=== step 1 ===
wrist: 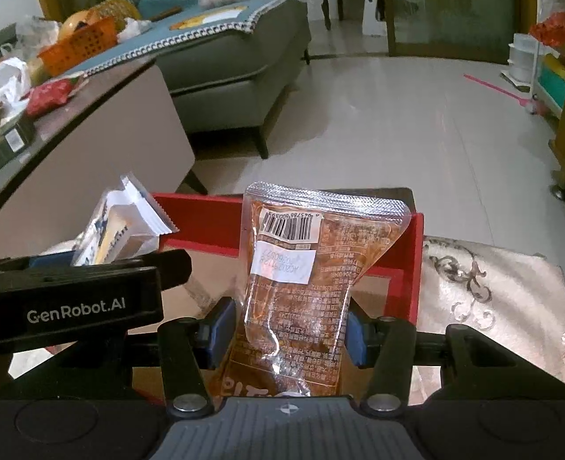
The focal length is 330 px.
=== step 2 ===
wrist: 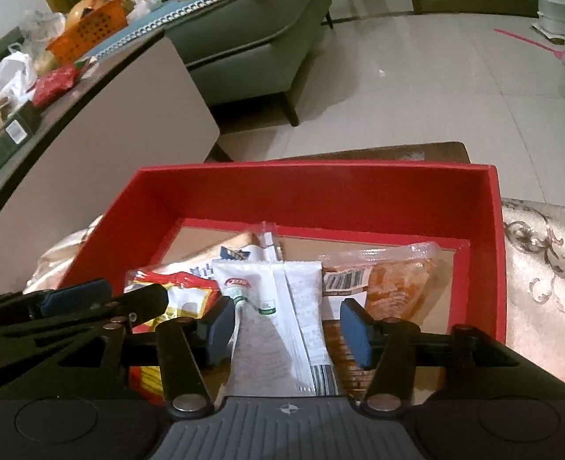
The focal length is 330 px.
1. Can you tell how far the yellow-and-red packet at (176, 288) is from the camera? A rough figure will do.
21 centimetres
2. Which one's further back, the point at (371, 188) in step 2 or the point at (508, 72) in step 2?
the point at (508, 72) in step 2
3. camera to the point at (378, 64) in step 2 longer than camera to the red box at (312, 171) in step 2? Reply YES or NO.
YES
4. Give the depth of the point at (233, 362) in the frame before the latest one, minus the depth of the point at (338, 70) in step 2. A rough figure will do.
-88 centimetres
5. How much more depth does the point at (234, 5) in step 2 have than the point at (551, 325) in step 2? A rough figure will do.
42 centimetres
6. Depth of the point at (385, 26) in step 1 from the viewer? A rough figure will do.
168 centimetres
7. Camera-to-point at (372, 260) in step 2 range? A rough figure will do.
20 centimetres
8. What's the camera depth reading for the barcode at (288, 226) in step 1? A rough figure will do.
15 centimetres
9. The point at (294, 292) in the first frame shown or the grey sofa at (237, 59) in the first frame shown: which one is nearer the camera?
the point at (294, 292) in the first frame shown
